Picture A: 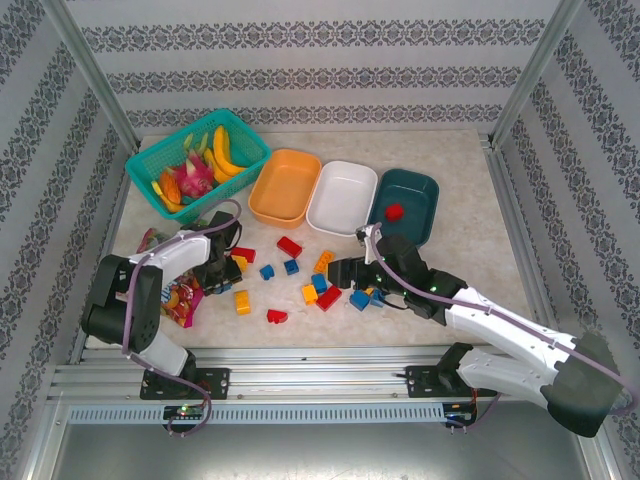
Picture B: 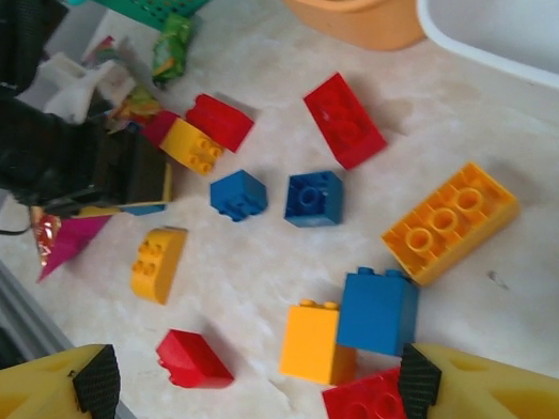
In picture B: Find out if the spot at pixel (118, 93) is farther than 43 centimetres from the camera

Nope

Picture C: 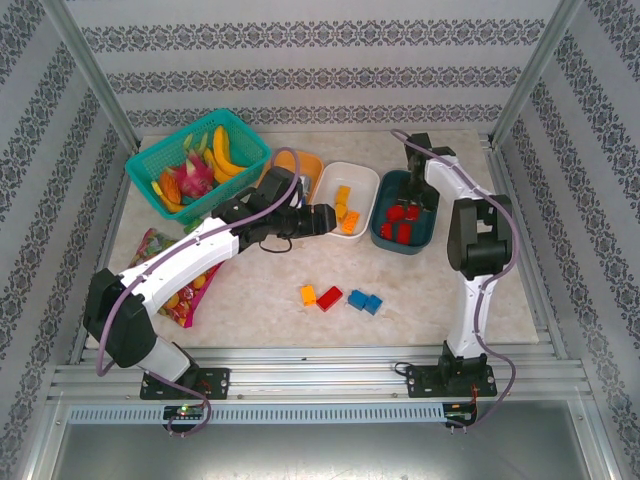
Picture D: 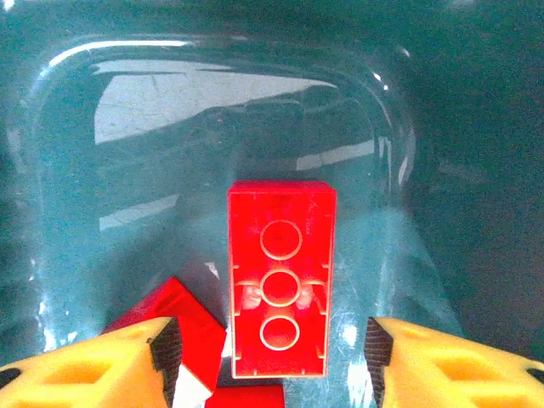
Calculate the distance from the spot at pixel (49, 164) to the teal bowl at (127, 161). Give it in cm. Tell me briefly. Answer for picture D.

Estimated: 2.7 centimetres.

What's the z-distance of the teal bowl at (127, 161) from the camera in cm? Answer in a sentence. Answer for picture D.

It's about 11.5 centimetres away.

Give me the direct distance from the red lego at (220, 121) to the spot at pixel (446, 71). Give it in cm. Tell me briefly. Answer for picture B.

approx 17.6 centimetres

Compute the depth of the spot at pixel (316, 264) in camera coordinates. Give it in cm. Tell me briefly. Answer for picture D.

About 10.5 centimetres.

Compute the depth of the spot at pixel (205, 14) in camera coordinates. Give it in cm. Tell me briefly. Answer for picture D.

About 9.8 centimetres.

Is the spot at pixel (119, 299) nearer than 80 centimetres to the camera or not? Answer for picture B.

Yep

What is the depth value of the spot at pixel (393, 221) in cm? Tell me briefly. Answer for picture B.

Estimated at 26.2 centimetres.

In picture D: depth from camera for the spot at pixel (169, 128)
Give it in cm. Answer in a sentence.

It's roughly 11.4 centimetres from the lens.

